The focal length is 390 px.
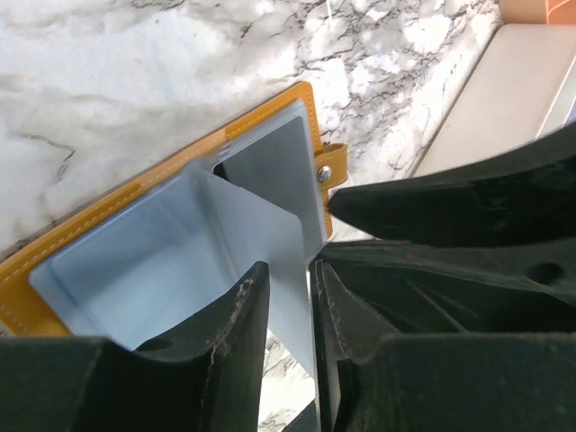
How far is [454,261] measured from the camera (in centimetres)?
12.6

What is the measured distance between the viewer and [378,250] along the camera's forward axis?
140 mm

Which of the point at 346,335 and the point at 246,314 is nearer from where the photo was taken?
the point at 346,335

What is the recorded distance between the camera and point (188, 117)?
156 millimetres

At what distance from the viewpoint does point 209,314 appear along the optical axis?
0.093 m

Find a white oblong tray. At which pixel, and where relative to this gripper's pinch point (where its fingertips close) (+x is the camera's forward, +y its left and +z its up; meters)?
(510,89), offset (0.184, -0.196, 0.133)

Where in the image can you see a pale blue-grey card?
(258, 216)

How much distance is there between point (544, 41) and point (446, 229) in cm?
29.2

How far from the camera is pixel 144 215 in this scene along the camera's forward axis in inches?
5.87

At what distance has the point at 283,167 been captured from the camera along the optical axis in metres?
0.189

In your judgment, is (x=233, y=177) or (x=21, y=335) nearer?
(x=21, y=335)

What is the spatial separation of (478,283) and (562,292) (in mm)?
25

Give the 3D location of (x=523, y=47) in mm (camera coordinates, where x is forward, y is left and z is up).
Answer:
(351, -220, 158)

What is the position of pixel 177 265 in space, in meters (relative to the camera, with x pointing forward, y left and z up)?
(0.170, 0.047, -0.021)

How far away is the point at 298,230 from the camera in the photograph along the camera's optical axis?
0.403 ft

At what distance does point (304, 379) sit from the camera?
308 millimetres

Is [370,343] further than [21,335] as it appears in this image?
No

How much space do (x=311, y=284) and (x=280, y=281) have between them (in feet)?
0.069

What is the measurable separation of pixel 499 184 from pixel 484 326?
5.5cm
